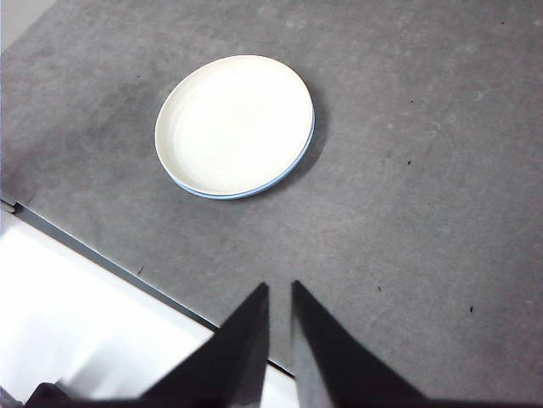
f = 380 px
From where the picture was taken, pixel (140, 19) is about 67.4 cm away.
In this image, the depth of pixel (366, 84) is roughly 49.7 cm.
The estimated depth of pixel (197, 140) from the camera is 50.2 cm.
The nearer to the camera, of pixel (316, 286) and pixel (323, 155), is pixel (316, 286).
